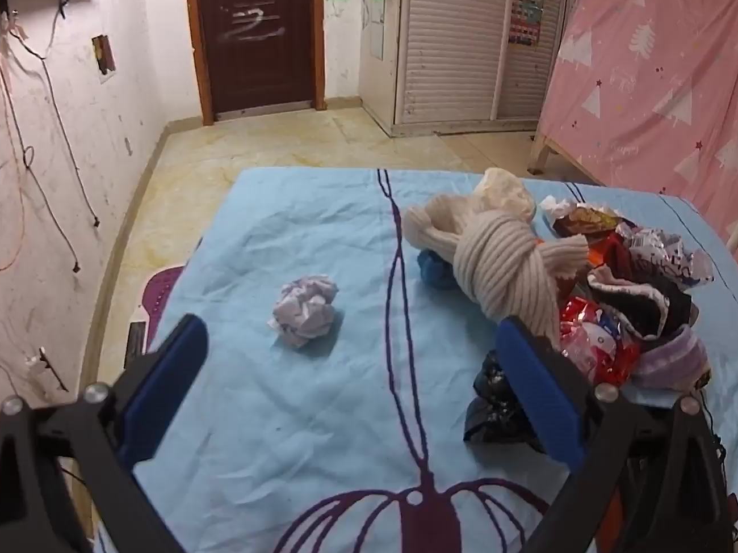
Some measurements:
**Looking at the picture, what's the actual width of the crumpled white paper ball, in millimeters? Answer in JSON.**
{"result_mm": 34}

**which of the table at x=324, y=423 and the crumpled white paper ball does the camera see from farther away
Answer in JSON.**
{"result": "crumpled white paper ball"}

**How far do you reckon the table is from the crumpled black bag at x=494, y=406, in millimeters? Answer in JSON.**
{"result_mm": 79}

